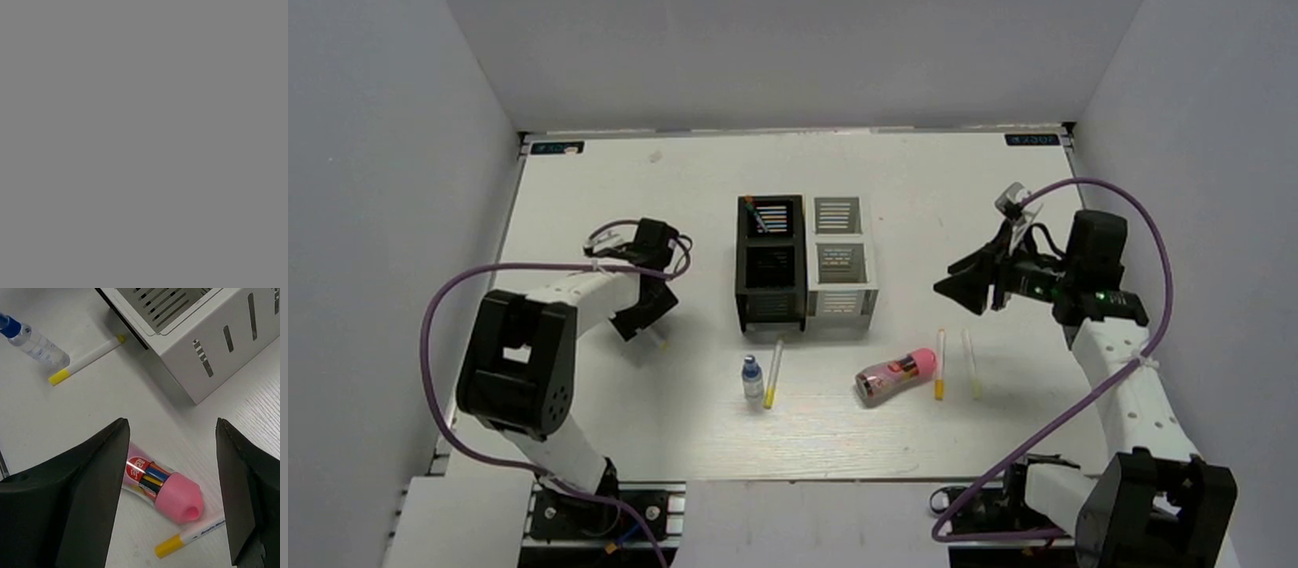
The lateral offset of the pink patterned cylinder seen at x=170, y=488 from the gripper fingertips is 0.008m left.
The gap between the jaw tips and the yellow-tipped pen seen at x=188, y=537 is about 0.196m.
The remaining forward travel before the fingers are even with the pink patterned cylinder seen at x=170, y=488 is 0.028m.
